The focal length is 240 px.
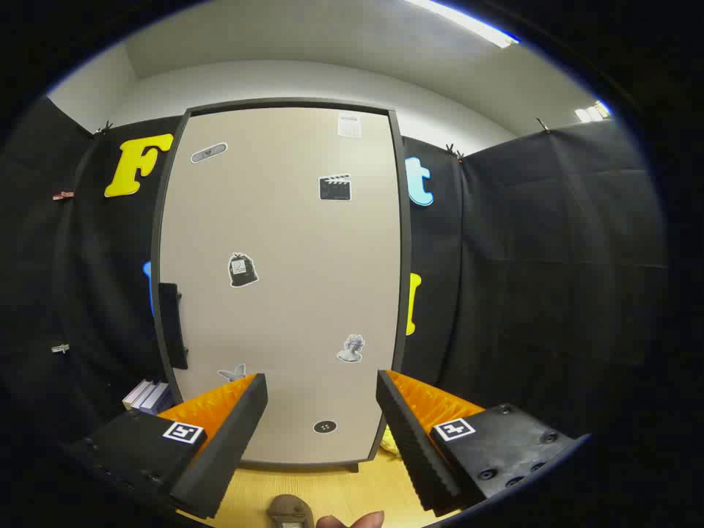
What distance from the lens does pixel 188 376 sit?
25.3 centimetres

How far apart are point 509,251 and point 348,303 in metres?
0.902

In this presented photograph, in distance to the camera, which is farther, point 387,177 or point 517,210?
point 517,210

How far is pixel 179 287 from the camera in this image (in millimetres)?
253

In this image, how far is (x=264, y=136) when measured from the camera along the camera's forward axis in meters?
0.275

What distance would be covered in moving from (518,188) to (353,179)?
3.034 ft

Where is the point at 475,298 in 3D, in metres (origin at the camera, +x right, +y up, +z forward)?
(0.591, -0.176, 1.025)

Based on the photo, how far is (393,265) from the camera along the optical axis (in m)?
0.323

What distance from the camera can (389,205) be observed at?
1.046ft

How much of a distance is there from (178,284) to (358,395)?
1.052 feet

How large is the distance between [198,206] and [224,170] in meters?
0.065

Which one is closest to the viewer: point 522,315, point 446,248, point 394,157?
point 394,157

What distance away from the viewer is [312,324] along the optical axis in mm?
299

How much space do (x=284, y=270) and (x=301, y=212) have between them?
0.087m

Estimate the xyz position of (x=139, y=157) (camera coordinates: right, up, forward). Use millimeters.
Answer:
(-781, 492, 549)

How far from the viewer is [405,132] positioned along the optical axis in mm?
1109

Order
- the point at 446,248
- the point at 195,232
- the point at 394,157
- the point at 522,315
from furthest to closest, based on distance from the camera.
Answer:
the point at 446,248 → the point at 522,315 → the point at 394,157 → the point at 195,232

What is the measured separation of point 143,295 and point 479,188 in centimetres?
152.5

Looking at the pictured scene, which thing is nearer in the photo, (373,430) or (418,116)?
(373,430)

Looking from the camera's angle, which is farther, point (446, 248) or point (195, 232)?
point (446, 248)

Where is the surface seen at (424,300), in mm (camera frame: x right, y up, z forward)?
(308, -172, 976)

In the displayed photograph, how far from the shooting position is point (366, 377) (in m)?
0.319

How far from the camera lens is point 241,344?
0.275 m
